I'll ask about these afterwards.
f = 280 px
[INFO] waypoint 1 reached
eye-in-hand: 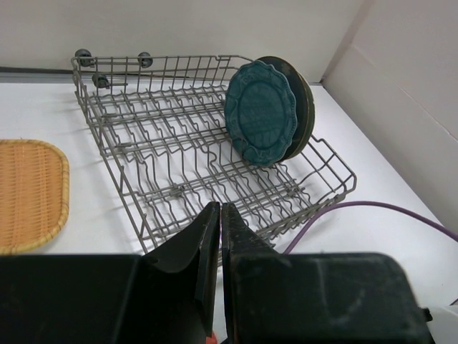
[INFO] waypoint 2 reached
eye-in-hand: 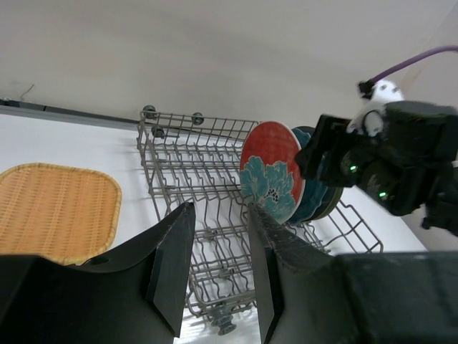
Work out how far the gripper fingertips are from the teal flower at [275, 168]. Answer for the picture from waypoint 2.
41.4 cm

